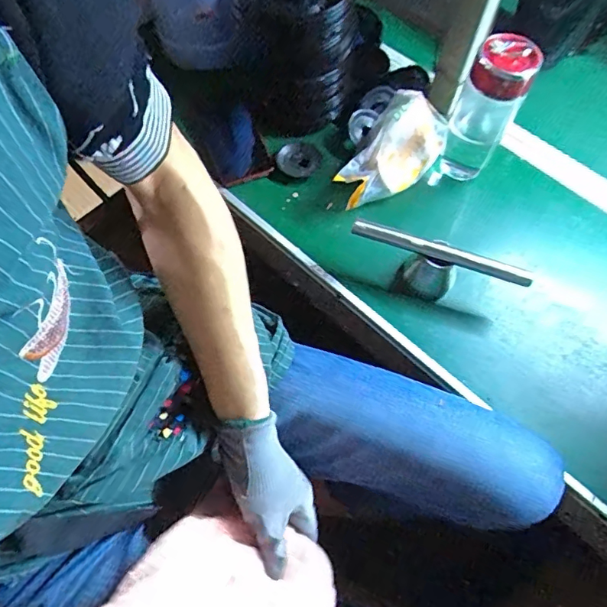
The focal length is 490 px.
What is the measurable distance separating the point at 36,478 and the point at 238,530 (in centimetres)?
20.2

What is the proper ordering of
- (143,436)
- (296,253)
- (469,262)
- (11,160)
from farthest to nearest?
(296,253) → (469,262) → (143,436) → (11,160)

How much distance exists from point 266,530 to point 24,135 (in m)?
0.351

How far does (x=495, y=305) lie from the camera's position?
58.4cm

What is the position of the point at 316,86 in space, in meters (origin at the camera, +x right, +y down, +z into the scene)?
(0.018, -0.288, 0.647)

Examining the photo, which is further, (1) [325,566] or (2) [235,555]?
(1) [325,566]

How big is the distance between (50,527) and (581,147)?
123.3 cm

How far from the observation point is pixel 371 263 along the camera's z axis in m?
0.608

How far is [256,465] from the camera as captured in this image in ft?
1.356

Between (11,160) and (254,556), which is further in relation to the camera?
(254,556)

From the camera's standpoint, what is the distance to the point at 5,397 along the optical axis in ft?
0.931

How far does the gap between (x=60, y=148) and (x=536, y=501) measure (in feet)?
1.535

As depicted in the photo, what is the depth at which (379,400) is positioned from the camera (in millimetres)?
460

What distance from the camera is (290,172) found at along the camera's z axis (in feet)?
2.126

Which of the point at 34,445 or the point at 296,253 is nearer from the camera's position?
the point at 34,445

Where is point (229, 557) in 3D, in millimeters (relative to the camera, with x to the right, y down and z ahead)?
(-61, 211, 403)

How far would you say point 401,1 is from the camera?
677 millimetres

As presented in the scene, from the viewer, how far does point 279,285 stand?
0.749 meters

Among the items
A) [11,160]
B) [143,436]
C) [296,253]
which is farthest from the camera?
[296,253]

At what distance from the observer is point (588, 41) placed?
3.131ft

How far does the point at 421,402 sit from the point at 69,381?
0.988 ft

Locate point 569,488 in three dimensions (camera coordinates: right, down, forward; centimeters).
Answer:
(27.6, 19.2, 50.4)

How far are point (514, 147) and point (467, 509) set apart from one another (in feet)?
1.708
